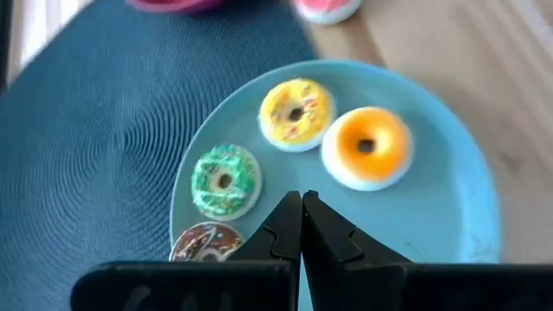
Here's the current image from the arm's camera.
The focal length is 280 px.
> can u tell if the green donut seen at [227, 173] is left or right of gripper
Left
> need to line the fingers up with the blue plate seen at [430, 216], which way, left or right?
Right
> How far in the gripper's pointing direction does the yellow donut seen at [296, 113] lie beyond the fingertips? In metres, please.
About 0.08 m
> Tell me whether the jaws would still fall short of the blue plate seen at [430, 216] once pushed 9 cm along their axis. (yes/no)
No
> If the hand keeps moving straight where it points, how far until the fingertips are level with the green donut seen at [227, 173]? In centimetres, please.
About 8 cm
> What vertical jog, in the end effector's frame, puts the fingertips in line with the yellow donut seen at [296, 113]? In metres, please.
0.02 m up
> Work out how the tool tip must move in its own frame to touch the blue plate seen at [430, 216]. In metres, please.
0.08 m right, then 0.03 m down, then 0.04 m forward
